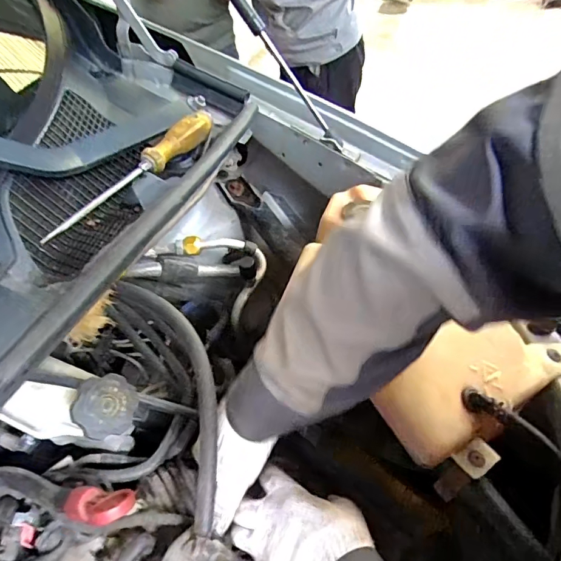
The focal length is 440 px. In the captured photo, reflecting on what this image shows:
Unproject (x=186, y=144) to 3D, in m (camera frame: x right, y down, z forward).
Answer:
(-0.115, -0.165, 0.532)

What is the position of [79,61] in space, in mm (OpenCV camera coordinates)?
(-276, -300, 599)

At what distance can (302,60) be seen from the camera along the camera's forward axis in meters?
1.591

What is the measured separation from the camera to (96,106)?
561mm

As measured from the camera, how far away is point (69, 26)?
645 mm

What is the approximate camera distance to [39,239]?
16.47 inches

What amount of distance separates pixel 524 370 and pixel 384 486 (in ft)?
0.644

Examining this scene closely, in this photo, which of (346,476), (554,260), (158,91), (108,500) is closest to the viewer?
(554,260)

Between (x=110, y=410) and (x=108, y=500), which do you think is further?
(x=110, y=410)

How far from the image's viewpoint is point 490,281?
0.865 feet

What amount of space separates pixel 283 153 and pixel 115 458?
450 millimetres

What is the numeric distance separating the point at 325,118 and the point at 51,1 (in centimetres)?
44.7

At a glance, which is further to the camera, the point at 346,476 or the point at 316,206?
the point at 316,206

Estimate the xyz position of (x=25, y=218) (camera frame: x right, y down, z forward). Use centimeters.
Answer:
(-24.6, -5.9, 42.1)

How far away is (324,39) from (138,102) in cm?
115.4

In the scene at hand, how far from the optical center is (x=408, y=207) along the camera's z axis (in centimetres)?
28.0

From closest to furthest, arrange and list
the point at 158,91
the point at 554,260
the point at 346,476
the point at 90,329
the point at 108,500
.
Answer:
the point at 554,260 → the point at 108,500 → the point at 90,329 → the point at 346,476 → the point at 158,91

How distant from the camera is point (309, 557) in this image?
359mm

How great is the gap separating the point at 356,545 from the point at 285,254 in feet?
1.162

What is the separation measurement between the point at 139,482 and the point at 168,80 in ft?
1.725

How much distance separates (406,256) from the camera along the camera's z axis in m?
0.273

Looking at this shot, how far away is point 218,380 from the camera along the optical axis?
1.781ft

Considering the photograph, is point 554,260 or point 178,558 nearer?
point 554,260
